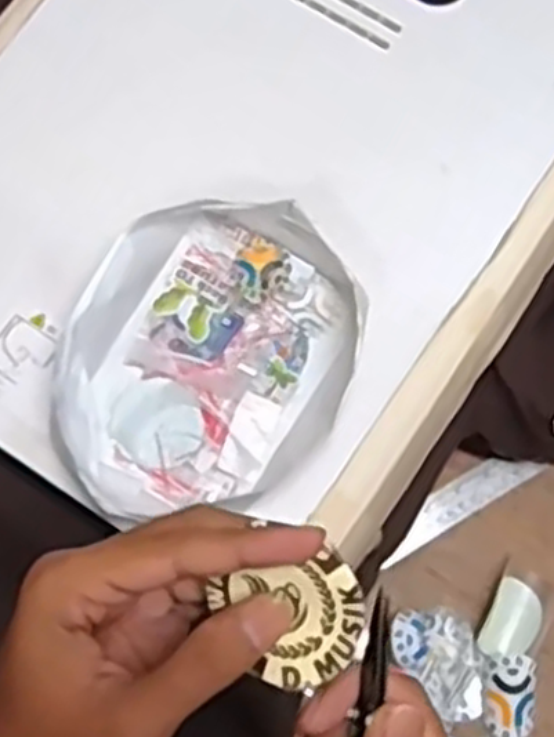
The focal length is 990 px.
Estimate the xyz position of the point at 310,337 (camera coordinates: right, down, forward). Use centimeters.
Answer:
(2.0, -1.9, 61.0)

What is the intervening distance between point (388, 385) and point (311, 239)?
0.101 metres

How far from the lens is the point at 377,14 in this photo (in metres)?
0.679

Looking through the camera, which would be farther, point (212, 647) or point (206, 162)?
point (206, 162)

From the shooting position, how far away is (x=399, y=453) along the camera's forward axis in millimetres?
599

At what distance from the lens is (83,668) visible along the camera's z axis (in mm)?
327

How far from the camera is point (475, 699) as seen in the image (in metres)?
0.709

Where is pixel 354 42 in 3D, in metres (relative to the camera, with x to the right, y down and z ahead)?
(0.053, -0.222, 0.676)

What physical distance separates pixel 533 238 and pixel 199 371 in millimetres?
228

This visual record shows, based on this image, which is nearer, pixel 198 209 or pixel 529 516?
pixel 198 209

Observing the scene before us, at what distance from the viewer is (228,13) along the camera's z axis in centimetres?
68.4

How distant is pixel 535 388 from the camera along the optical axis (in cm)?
73.0

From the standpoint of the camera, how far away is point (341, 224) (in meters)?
0.637

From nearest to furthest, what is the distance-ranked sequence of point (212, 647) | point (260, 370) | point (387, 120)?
1. point (212, 647)
2. point (260, 370)
3. point (387, 120)

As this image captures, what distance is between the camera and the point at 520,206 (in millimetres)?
632

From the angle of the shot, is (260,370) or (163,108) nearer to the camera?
(260,370)

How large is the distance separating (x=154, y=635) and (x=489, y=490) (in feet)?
1.432

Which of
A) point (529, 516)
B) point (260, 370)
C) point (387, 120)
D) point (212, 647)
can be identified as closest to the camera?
point (212, 647)

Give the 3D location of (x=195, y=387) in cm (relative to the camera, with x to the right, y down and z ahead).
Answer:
(-4.9, 1.1, 59.9)

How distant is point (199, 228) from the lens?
2.046ft

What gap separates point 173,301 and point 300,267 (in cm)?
8.2

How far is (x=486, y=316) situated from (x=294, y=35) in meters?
0.239

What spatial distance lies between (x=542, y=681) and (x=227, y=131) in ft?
1.479
